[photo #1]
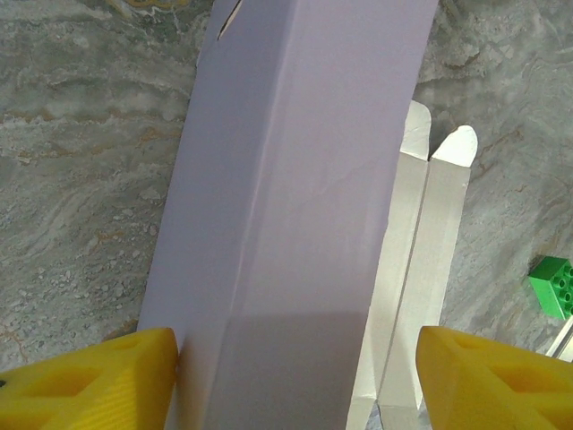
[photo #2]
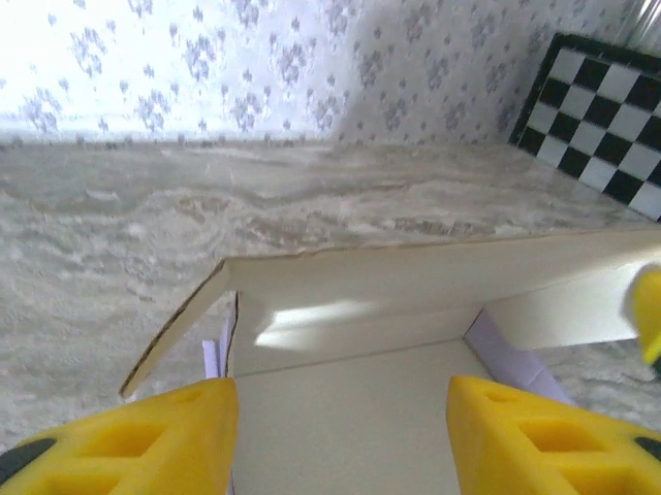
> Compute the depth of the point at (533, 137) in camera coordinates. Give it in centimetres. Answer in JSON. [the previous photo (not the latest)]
{"value_cm": 31.6}
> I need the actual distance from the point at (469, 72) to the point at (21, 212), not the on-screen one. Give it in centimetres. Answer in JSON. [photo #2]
{"value_cm": 61.7}
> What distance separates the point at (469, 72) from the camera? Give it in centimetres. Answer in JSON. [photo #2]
{"value_cm": 63.6}
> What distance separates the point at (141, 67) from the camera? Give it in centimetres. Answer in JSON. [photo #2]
{"value_cm": 46.7}
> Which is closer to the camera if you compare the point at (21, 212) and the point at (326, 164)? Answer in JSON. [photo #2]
{"value": "point at (21, 212)"}
